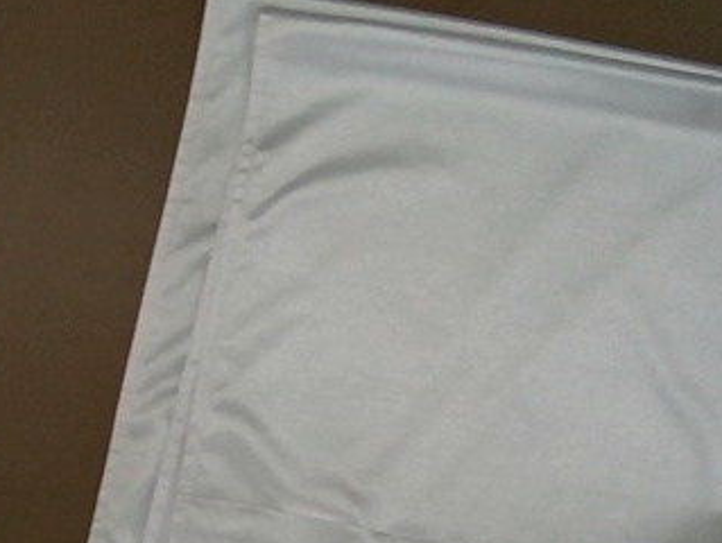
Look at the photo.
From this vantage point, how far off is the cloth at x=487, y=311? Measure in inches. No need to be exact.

25in

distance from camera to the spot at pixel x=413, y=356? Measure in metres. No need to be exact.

0.63m

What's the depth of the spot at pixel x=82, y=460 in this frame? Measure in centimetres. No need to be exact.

62cm

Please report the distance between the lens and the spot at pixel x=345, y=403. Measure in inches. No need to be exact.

25in

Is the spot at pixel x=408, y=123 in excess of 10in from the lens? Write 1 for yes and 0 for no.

1

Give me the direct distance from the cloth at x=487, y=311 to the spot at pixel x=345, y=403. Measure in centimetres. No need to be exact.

12cm

